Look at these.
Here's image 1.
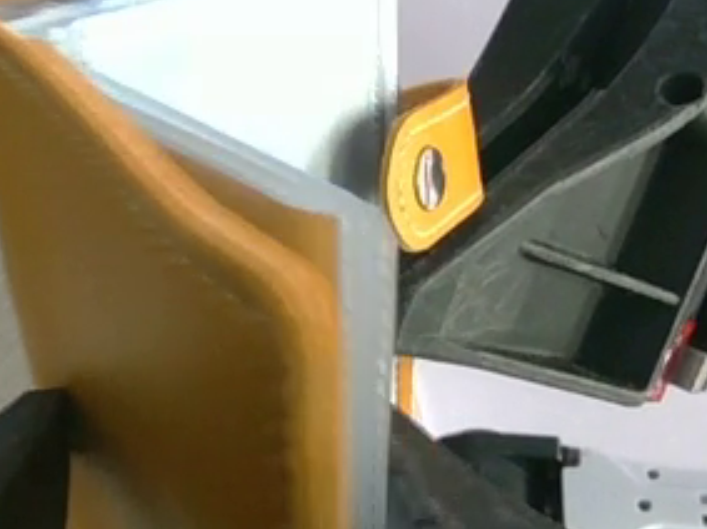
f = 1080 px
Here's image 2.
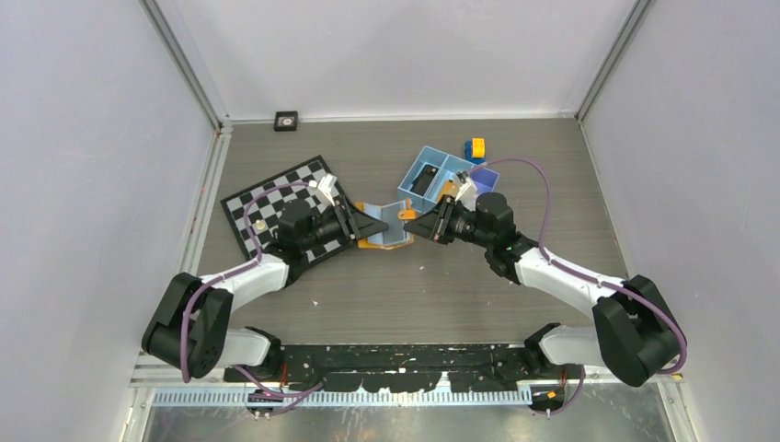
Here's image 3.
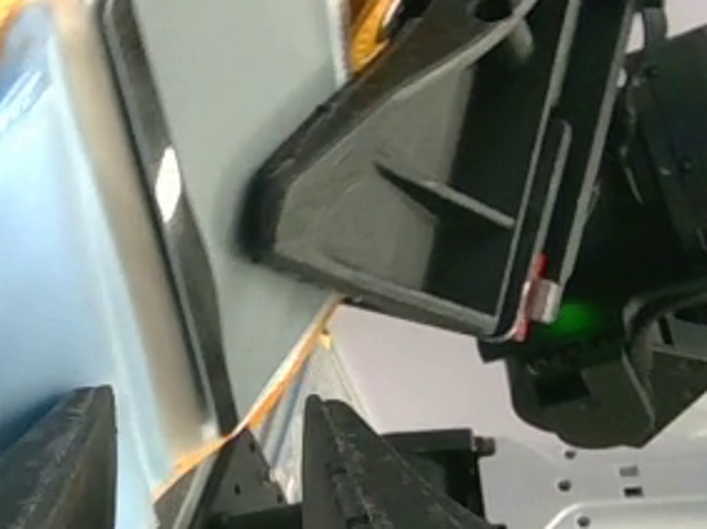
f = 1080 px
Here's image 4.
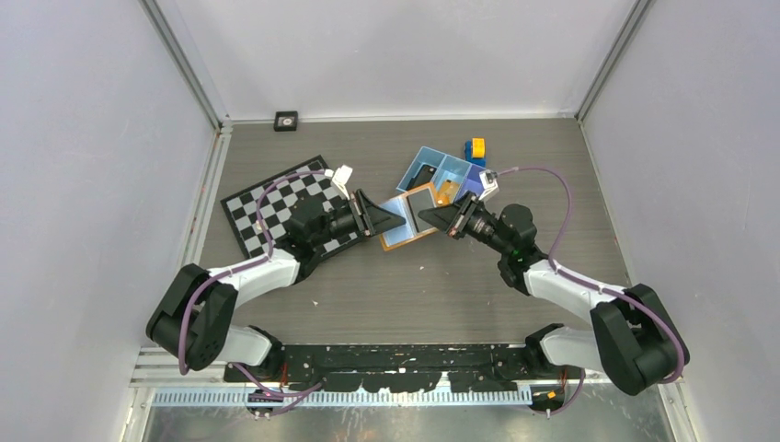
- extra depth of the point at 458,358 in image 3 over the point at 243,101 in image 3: 673 mm
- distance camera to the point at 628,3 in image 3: 250 mm
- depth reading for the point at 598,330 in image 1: 232 mm
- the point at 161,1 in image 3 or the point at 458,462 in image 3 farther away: The point at 458,462 in image 3
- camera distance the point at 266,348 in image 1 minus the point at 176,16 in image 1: -33 mm
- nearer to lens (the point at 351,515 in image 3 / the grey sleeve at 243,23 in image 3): The point at 351,515 in image 3
